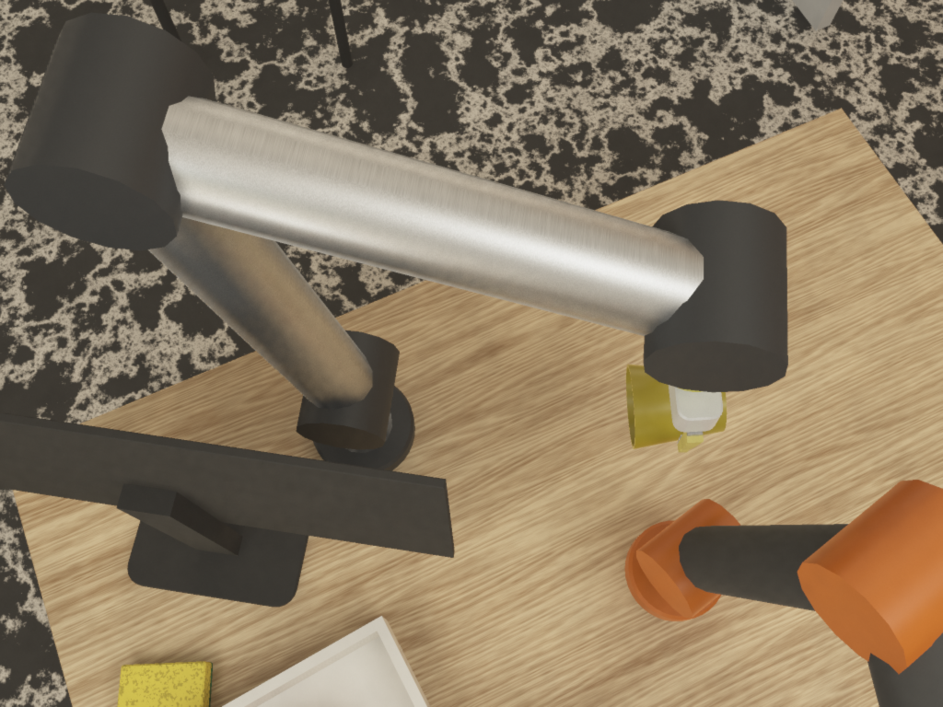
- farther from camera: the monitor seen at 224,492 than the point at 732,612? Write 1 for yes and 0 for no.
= 0
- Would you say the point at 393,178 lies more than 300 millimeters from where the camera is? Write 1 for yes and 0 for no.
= 1
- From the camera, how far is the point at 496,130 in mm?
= 2127
